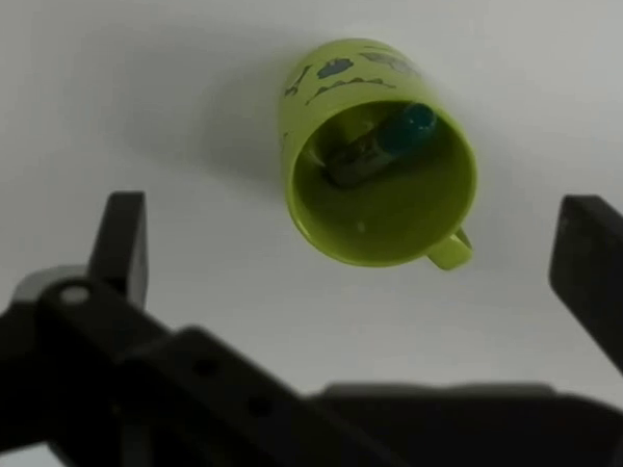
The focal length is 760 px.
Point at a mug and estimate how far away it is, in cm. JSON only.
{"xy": [381, 224], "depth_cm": 37.7}
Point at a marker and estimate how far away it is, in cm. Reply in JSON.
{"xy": [404, 130], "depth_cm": 32.2}
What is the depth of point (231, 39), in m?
0.410
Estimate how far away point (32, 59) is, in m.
0.420
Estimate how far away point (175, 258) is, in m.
0.464
